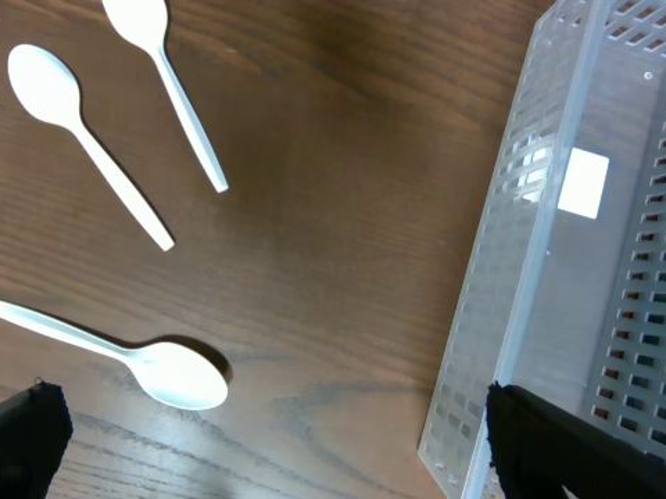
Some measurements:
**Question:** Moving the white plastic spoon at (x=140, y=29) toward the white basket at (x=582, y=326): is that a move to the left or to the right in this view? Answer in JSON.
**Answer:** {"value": "right"}

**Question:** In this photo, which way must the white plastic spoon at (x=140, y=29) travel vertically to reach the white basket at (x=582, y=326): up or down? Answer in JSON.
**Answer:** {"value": "down"}

